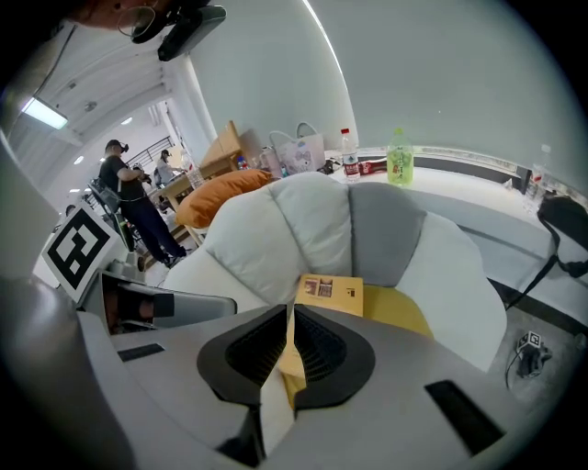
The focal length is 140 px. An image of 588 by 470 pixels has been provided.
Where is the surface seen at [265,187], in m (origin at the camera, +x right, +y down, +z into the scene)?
(-0.084, -0.141, 0.398)

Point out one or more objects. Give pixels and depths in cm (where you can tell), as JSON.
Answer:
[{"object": "bag", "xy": [303, 151], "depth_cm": 78.0}, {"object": "person", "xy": [129, 198]}, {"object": "book", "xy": [333, 294], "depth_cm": 31.2}]

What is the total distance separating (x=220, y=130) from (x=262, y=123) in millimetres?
803

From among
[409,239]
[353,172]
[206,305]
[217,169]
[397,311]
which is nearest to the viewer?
[206,305]

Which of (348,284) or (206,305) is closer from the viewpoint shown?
(206,305)

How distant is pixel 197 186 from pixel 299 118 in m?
0.79

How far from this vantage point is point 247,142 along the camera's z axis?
121.1 centimetres

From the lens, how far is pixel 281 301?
34.9 cm

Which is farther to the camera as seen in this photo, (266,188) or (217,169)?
(217,169)

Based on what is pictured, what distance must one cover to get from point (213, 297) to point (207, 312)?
1.5 centimetres

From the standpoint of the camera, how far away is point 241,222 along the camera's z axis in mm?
339

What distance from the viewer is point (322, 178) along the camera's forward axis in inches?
15.65

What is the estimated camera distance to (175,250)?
45.51 inches

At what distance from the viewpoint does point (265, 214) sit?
36.4cm

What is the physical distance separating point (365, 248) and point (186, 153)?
0.86 metres

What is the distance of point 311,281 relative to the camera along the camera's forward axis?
350 millimetres

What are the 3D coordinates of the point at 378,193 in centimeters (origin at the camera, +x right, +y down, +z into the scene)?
(24.3, -12.1, 35.7)

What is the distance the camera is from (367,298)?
0.33m
